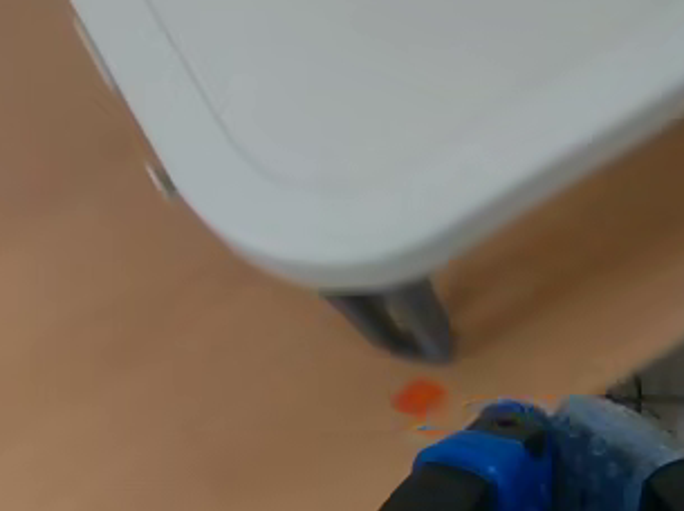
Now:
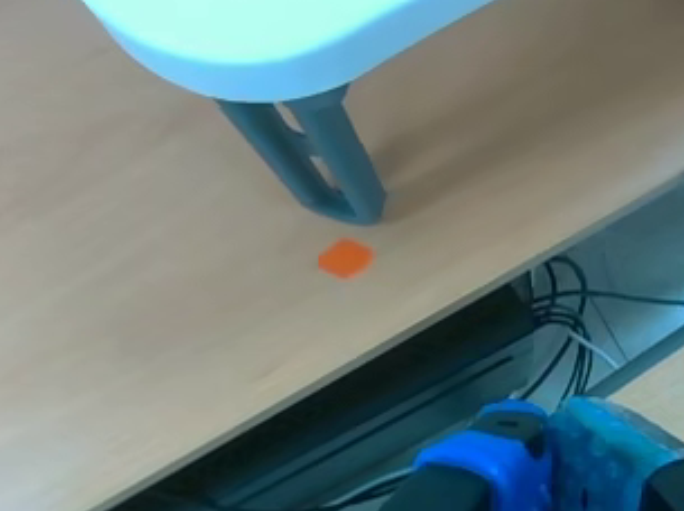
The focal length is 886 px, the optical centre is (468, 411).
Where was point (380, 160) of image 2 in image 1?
[449, 300]
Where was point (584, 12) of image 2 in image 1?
[637, 152]
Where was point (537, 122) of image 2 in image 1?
[598, 258]
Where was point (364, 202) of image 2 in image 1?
[435, 343]
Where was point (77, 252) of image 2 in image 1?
[165, 402]
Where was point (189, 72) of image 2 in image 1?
[291, 270]
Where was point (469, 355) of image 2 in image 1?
hidden
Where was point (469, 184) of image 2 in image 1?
[536, 321]
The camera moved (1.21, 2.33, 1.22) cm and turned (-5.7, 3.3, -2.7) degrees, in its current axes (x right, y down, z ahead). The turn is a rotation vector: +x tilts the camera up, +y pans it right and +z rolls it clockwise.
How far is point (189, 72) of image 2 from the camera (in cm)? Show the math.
Same point in image 1: (291, 270)
Lens distortion: small
Corrected for the turn = (291, 270) rotated by (5.7, -3.3, 2.7) degrees = (242, 166)
Disparity in y = 166 − 72 = 94 px
Pixels from centre = 166 − 411 = -245 px
Depth = (focal length × move down − pixels from centre × move ahead) / disparity = (886 × 2.33 − (-245) × 1.22) / 94 = (2064.38 − (-298.9)) / 94 = 2363.28 / 94 = 25.1 cm
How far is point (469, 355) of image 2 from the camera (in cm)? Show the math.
Same point in image 1: hidden, so can't triangulate
Depth ≈ 62.0 cm
